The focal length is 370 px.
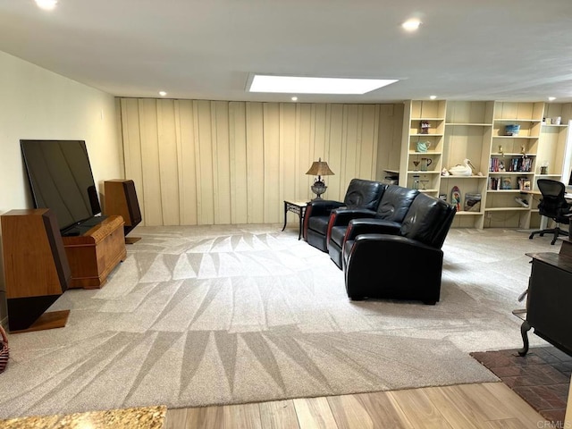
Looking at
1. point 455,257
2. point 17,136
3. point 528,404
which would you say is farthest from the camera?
point 455,257

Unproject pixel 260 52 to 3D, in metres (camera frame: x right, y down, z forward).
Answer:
(-0.21, -1.36, 3.09)

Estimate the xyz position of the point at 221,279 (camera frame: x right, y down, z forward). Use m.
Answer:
(-0.72, 0.72, 4.07)

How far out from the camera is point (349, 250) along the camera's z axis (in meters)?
3.79

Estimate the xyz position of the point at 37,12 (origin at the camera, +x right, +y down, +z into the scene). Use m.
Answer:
(-1.47, -1.19, 2.19)

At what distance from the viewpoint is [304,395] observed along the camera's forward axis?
2.20 meters

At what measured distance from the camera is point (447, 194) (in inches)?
269

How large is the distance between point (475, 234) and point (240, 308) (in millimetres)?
4817

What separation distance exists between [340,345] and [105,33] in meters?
2.80

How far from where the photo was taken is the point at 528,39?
266cm

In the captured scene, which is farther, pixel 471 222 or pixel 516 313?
pixel 471 222

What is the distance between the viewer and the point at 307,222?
562 centimetres

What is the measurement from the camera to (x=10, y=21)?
2342 millimetres

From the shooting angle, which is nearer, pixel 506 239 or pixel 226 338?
pixel 226 338

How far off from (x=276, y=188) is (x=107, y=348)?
4698 mm

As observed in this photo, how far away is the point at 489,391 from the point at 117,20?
3252mm

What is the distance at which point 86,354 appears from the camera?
2.61 metres

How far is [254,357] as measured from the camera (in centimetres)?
259

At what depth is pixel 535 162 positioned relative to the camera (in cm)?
664

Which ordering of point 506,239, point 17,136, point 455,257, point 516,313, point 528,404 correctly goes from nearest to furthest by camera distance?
point 528,404 < point 516,313 < point 17,136 < point 455,257 < point 506,239

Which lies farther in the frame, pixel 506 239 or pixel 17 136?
pixel 506 239

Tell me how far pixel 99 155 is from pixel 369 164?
4726mm

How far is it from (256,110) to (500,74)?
399 centimetres
